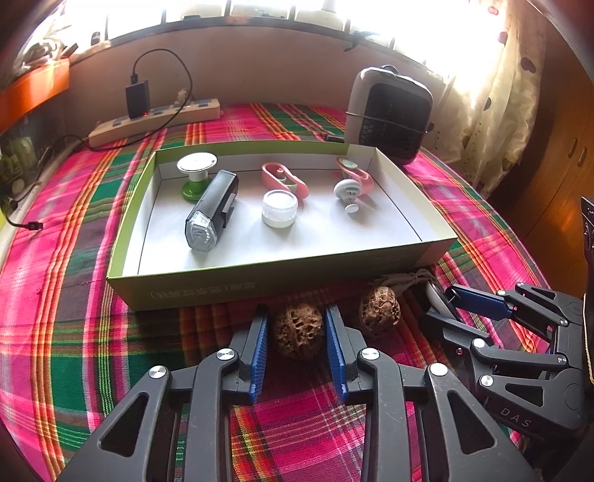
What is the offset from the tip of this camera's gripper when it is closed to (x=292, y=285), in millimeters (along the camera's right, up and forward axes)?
(-2, 16, 1)

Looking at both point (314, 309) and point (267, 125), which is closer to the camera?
point (314, 309)

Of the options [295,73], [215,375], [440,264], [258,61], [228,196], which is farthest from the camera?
[295,73]

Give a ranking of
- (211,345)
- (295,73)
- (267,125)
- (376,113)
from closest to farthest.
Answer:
(211,345)
(376,113)
(267,125)
(295,73)

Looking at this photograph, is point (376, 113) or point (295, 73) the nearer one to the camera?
point (376, 113)

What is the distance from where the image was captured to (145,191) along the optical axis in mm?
150

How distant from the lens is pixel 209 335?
0.12 m

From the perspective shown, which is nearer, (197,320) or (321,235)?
(197,320)

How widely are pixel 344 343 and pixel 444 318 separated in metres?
0.08

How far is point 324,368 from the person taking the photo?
4.46 inches

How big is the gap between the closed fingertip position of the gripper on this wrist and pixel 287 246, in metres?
0.05

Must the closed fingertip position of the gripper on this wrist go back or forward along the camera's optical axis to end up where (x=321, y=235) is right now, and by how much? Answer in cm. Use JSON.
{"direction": "forward", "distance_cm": 4.6}

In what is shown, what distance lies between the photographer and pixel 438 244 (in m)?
0.15

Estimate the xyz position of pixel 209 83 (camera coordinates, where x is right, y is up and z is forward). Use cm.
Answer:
(-18.3, 35.9, 36.1)

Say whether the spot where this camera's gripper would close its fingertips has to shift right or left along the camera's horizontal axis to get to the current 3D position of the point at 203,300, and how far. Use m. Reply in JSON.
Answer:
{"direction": "left", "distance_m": 0.052}

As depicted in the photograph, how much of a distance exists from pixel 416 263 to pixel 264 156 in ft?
0.56

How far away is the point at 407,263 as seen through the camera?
0.15 metres

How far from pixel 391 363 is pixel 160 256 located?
15.1 centimetres

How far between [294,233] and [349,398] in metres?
0.13

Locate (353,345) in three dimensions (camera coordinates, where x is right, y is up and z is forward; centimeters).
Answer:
(2.3, -3.7, 8.5)

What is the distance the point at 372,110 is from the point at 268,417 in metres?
0.31

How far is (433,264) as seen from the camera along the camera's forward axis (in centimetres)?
17.8

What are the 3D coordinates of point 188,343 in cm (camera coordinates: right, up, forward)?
(-6.0, -5.0, 10.9)

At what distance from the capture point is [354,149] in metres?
0.23

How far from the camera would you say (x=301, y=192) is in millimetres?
194

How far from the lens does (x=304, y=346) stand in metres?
0.10

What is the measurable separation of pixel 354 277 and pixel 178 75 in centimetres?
50.7
